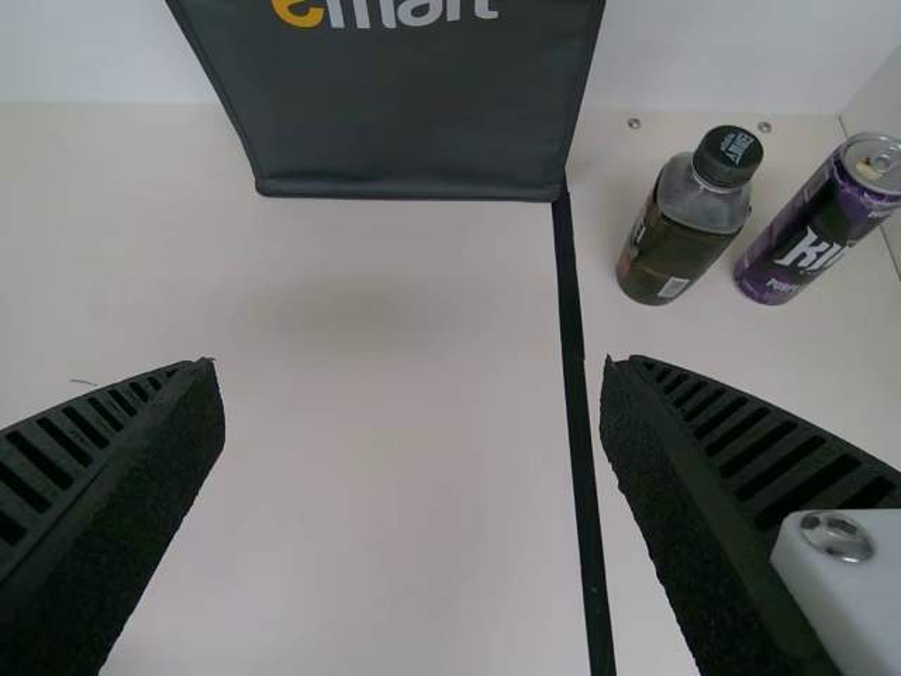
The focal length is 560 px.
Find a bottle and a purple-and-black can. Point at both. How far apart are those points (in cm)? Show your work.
Bottle: at (696, 210), depth ~ 38.2 cm
Purple-and-black can: at (852, 193), depth ~ 36.8 cm
Offset in the image plane ~ 10.0 cm
Depth offset = 38.2 - 36.8 = 1.4 cm
Distance = sqrt(offset in the image plane**2 + depth offset**2) = sqrt(10.0**2 + 1.4**2) = 10.1 cm
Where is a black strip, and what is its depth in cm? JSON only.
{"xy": [565, 247], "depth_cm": 52.1}
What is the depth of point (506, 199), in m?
0.539
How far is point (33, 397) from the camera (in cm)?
45.4
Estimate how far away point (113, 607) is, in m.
0.075
